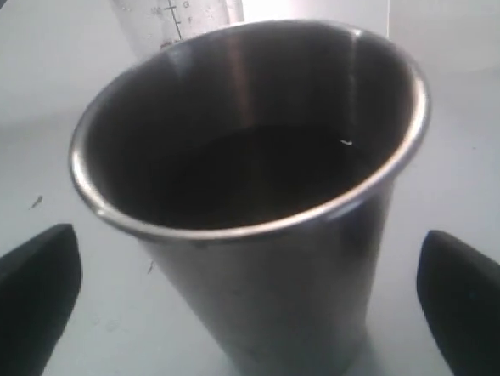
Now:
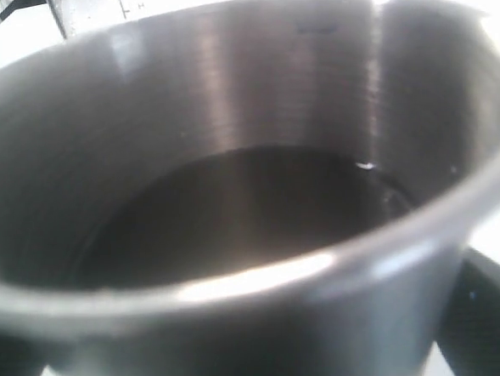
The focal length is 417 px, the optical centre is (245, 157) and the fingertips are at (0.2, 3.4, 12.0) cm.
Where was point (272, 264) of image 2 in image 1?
[281, 218]
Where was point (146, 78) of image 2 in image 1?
[194, 79]
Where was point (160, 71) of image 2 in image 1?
[201, 75]
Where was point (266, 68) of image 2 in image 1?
[279, 73]
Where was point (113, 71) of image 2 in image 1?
[172, 75]
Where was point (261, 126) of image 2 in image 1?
[274, 112]
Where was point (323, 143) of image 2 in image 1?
[315, 122]
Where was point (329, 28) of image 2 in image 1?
[319, 47]
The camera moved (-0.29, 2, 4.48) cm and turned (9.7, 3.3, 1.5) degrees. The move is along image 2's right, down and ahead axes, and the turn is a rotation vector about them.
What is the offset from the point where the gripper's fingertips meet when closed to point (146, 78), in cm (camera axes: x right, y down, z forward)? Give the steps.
Same point in image 1: (194, 79)
Lens distortion: small
Without the rotation = (194, 79) rotated by (-9.7, -3.3, -1.5) degrees = (169, 152)
Parallax in y = 152 - 78 = 74 px
Pixels from centre = 152 - 157 = -5 px
Depth = (focal length * move down - pixels from centre * move ahead) / parallax = (417 * 2 - (-5) * 4.48) / 74 = (834 - (-22.4)) / 74 = 856.4 / 74 = 11.6 cm
Right of the camera = (x - centre x) * depth / focal length = (146 - 245) * 11.6 / 417 = -2.8 cm
Down from the camera = (y - centre y) * depth / focal length = (78 - 157) * 11.6 / 417 = -2.2 cm
From the fingertips = (right, down, depth) - fingertips = (-2.8, -2.2, 11.6) - (0.2, 3.4, 12.0) = (-3.0, -5.6, -0.4) cm
Between the fingers? no
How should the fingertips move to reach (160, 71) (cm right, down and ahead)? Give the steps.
Same point in image 1: (201, 75)
Lens distortion: small
Without the rotation = (201, 75) rotated by (-9.7, -3.3, -1.5) degrees = (176, 148)
Parallax in y = 148 - 71 = 77 px
Pixels from centre = 148 - 157 = -9 px
Depth = (focal length * move down - pixels from centre * move ahead) / parallax = (417 * 2 - (-9) * 4.48) / 77 = (834 - (-40.32)) / 77 = 874.32 / 77 = 11.4 cm
Right of the camera = (x - centre x) * depth / focal length = (160 - 245) * 11.4 / 417 = -2.3 cm
Down from the camera = (y - centre y) * depth / focal length = (71 - 157) * 11.4 / 417 = -2.4 cm
From the fingertips = (right, down, depth) - fingertips = (-2.3, -2.4, 11.4) - (0.2, 3.4, 12.0) = (-2.5, -5.8, -0.6) cm
Between the fingers? no
